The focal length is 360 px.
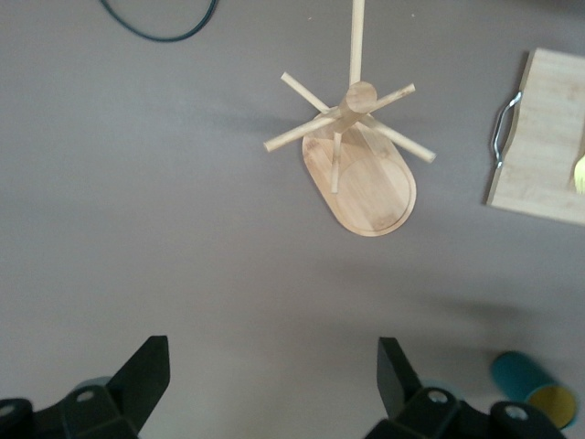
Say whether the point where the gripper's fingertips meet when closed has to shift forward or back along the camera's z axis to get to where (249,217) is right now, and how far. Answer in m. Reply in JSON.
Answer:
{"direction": "forward", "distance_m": 0.421}

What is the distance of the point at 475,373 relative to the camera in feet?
2.036

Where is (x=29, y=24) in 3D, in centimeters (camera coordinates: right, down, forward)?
(-41.2, -30.9, 54.7)

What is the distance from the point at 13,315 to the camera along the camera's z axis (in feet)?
2.030

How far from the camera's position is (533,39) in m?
0.537

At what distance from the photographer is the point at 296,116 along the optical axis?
56.1 centimetres

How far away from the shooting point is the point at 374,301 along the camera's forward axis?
0.603 metres

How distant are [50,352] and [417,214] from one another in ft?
2.247

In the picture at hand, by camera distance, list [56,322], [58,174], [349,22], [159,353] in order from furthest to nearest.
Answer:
[56,322] → [58,174] → [349,22] → [159,353]

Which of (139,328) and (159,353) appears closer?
(159,353)

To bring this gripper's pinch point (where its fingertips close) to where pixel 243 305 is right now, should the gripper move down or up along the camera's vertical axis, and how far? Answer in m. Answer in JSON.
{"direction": "down", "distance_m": 0.079}

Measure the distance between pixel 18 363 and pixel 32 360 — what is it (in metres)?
0.026

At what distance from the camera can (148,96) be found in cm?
56.0

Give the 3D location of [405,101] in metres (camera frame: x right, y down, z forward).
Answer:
(0.173, -0.192, 0.554)

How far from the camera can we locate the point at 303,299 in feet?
1.983

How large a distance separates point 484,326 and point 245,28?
2.067 feet

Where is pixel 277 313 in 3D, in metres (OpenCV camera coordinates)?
(-0.031, 0.154, 0.609)

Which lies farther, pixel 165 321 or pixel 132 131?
pixel 165 321

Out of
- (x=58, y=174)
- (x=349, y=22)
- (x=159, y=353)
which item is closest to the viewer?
(x=159, y=353)

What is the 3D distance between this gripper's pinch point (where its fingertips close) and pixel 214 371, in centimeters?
52.2

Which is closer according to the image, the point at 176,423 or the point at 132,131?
the point at 132,131

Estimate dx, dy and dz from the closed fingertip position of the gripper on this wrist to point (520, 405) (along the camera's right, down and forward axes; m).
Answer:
(0.073, -0.012, -0.067)

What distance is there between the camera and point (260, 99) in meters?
0.558

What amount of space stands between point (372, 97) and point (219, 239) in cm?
38.8

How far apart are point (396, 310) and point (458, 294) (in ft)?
0.355

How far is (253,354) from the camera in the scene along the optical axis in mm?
621

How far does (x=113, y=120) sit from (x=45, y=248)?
25.1 cm
